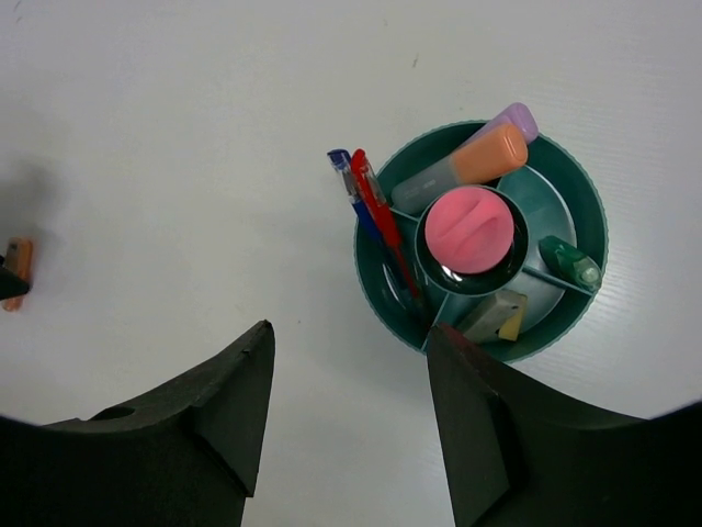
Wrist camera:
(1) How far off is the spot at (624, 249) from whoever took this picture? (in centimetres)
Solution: ~32.0 centimetres
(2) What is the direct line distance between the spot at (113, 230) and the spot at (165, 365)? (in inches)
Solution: ~6.0 inches
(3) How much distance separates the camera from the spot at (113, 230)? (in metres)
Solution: ~0.451 metres
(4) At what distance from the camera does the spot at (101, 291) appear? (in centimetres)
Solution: ~45.5 centimetres
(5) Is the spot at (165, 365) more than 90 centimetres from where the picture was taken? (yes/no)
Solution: No
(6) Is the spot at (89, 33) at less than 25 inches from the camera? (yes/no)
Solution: Yes
